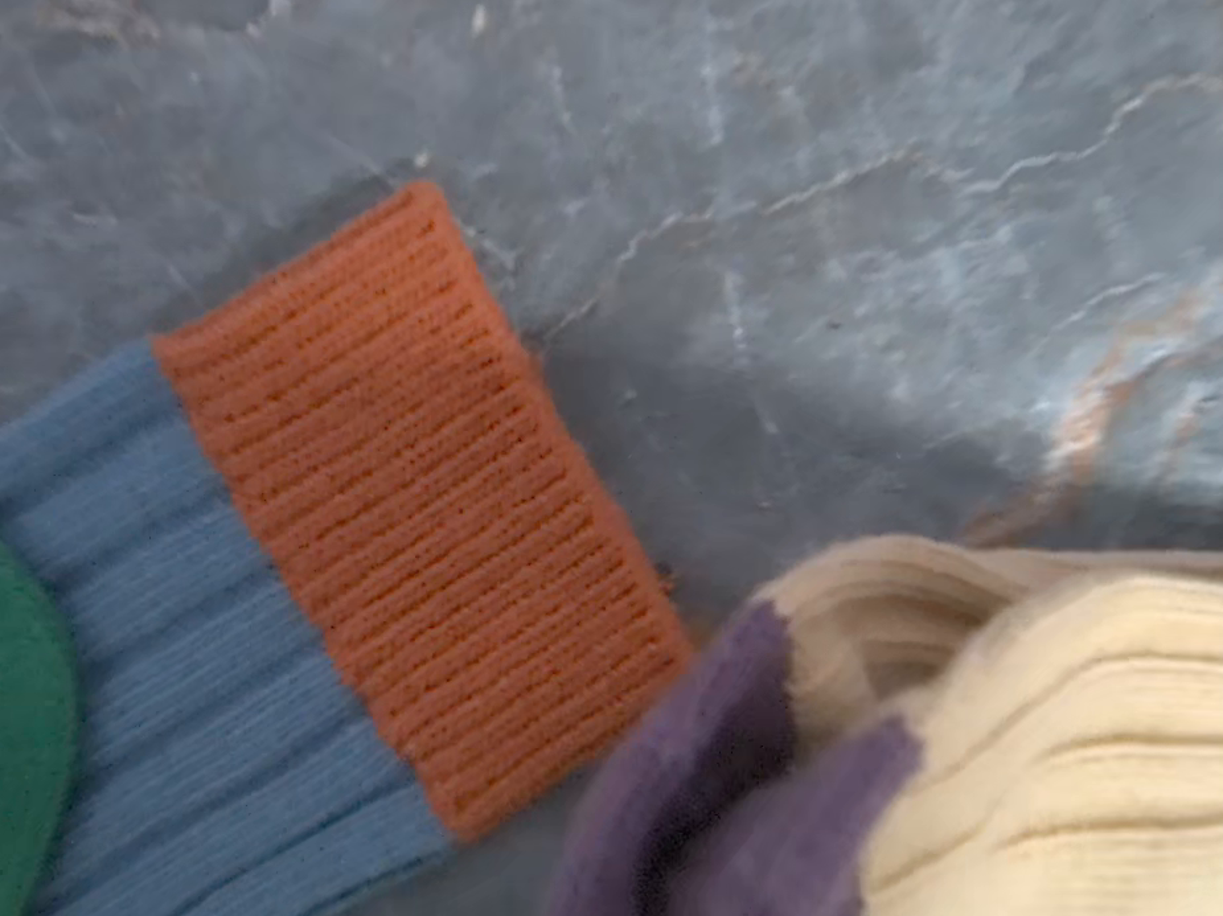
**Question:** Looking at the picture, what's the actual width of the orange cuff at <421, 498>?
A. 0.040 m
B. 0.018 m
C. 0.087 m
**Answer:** A

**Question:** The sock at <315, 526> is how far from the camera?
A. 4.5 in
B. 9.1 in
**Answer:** A

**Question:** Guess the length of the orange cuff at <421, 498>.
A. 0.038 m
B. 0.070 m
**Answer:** B

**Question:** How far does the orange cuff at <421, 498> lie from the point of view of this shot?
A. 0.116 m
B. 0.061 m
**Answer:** A

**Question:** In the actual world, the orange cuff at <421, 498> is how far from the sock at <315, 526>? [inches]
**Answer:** 0.5 in

